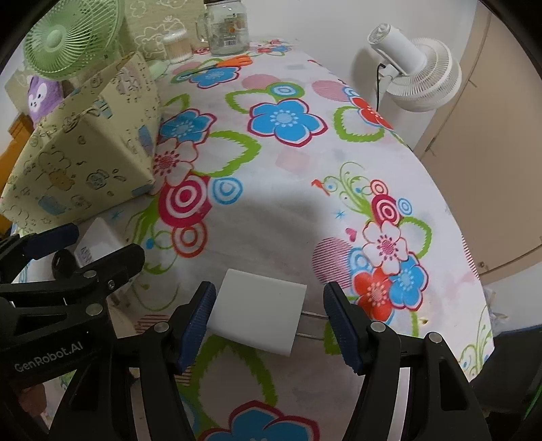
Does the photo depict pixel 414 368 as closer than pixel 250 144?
Yes

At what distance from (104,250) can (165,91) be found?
0.908ft

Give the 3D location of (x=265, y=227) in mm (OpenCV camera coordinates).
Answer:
(-3, -3, 149)

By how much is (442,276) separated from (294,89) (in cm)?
26.9

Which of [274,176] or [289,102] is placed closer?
[274,176]

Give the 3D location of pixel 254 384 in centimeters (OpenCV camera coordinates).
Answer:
(-1.0, 9.8, 10.8)

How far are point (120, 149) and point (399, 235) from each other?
0.722 feet

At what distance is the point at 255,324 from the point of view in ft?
0.30

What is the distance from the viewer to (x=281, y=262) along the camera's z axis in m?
0.14

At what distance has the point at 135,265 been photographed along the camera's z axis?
0.11 m

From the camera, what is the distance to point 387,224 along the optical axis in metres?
0.15

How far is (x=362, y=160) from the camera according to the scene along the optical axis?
0.17m

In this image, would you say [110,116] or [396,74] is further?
[396,74]

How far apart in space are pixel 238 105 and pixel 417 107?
51.3cm

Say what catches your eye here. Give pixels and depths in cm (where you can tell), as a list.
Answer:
- white plug adapter [258,315]: 9.5 cm
- white fan [419,77]

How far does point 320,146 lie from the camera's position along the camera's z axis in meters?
0.18

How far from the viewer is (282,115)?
20.0 cm

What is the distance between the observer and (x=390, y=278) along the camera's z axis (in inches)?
5.14
